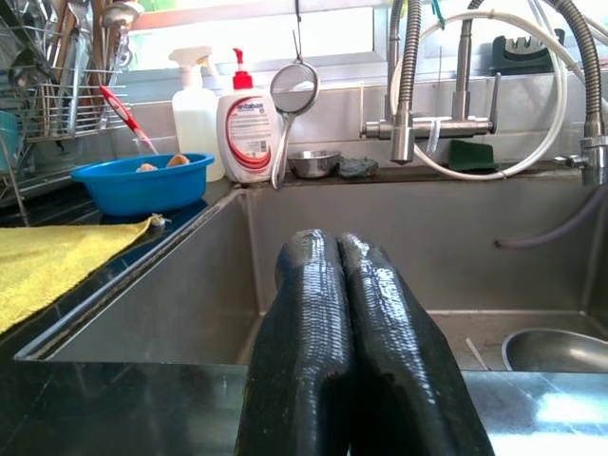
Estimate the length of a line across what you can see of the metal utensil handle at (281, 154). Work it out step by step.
Actual size: about 11.6 cm
Edges: (275, 188), (289, 114)
Apparent size = sqrt((289 - 275)^2 + (188 - 114)^2) = 75 px
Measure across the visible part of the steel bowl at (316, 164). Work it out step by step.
Actual size: about 7.8 cm
Edges: (288, 164), (338, 164)
Apparent size = 338 - 288 = 50 px
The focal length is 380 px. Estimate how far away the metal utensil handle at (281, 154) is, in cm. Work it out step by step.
Distance = focal length * actual size / apparent size = 380 * 11.6 / 75 = 58.8 cm
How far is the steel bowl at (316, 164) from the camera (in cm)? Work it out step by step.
Distance = focal length * actual size / apparent size = 380 * 7.8 / 50 = 59.3 cm
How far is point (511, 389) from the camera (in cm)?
14.9
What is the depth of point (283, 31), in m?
0.64
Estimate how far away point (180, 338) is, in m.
0.36
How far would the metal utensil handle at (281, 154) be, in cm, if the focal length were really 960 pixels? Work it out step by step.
Distance = focal length * actual size / apparent size = 960 * 11.6 / 75 = 148.5 cm
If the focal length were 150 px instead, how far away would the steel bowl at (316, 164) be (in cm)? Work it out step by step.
Distance = focal length * actual size / apparent size = 150 * 7.8 / 50 = 23.4 cm
